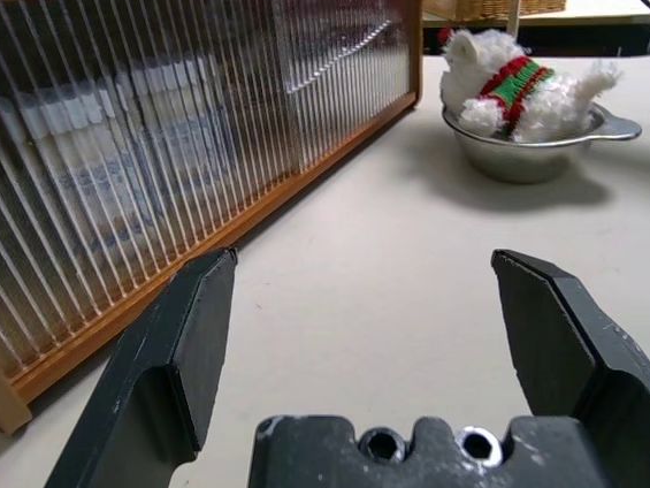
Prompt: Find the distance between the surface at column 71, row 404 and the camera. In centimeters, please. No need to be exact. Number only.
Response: 23

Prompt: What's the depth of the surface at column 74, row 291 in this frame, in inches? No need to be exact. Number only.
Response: 9

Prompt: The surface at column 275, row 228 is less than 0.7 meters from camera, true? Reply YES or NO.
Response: YES

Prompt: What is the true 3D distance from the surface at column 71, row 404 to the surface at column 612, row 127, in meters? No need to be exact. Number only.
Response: 0.37

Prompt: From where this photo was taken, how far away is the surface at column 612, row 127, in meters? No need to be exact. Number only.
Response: 0.30

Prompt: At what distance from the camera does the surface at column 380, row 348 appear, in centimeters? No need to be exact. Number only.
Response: 24

